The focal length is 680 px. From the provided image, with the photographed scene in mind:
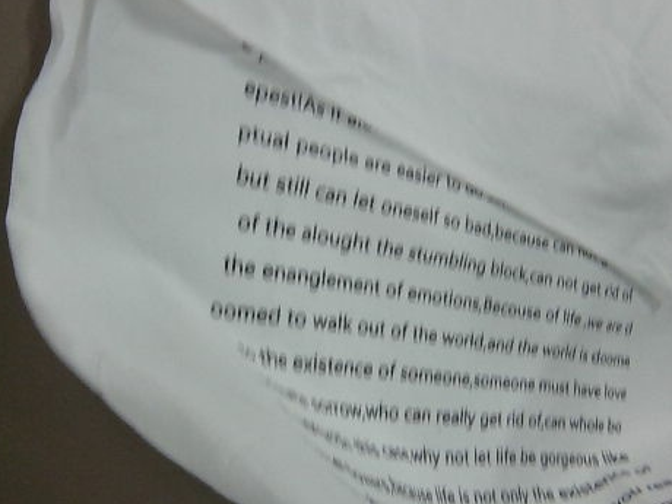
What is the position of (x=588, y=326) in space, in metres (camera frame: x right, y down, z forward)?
(0.151, 0.045, 0.412)

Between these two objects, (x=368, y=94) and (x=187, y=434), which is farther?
(x=368, y=94)

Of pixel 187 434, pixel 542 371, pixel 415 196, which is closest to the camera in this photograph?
pixel 187 434

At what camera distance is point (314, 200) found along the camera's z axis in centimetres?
32.6

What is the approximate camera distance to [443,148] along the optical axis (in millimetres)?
363

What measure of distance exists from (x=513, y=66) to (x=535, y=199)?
0.075 metres

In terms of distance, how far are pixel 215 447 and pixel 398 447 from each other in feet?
0.345

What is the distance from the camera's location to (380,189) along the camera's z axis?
34.2cm

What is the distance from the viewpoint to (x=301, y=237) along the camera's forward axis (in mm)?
321

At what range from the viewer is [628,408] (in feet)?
1.394

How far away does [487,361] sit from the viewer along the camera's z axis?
36.8 cm

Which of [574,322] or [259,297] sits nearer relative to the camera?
[259,297]

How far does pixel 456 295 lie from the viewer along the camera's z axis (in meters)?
0.360

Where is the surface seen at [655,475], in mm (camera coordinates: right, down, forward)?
(192, 134, 409)

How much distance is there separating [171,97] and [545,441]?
0.272 m

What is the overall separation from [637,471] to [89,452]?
12.40 inches

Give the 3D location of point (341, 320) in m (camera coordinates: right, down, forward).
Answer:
(0.002, 0.033, 0.327)

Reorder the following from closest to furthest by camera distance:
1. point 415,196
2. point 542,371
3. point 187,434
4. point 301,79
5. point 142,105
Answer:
point 187,434, point 142,105, point 301,79, point 415,196, point 542,371

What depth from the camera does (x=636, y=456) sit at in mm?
413

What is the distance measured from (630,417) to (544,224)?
138 mm

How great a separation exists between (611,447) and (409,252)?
183 millimetres

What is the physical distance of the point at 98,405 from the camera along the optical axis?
0.280 meters

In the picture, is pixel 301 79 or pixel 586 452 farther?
pixel 586 452
